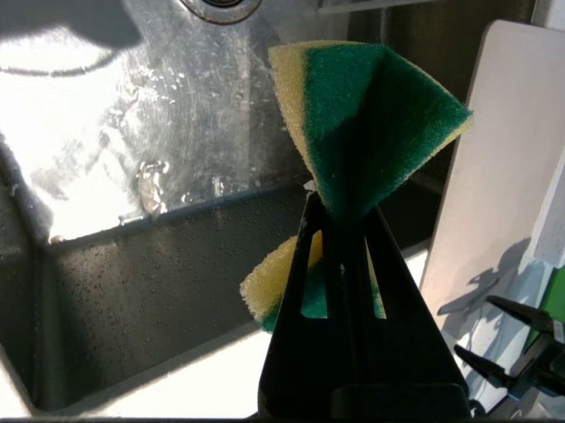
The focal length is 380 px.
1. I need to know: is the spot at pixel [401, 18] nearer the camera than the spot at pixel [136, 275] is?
no
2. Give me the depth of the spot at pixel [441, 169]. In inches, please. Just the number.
20.1
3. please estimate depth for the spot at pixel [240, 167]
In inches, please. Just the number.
19.7
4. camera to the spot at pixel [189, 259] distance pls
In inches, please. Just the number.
16.0
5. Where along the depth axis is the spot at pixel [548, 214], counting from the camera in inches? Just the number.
22.3
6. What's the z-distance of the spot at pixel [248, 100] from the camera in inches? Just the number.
18.7
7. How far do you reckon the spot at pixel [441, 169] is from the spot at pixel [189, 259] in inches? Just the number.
13.7
